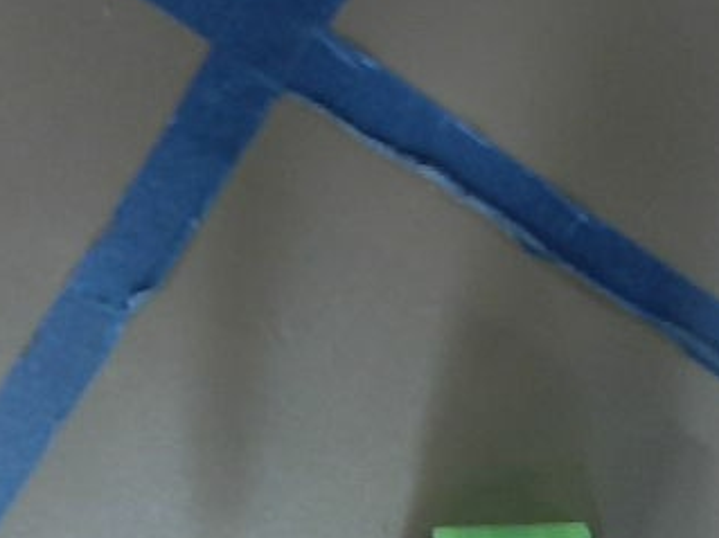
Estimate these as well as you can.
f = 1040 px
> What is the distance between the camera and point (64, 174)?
Roughly 13.7 cm from the viewpoint.
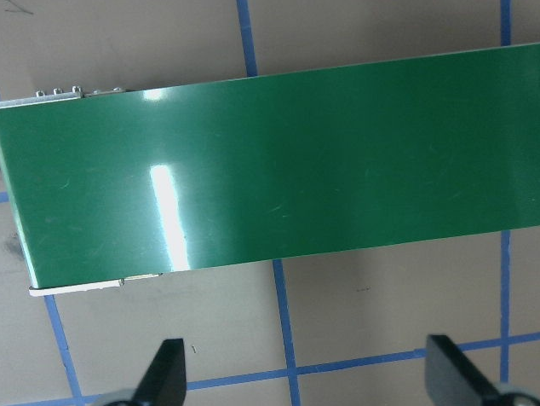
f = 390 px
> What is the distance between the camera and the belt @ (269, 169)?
Roughly 32.4 cm from the viewpoint.
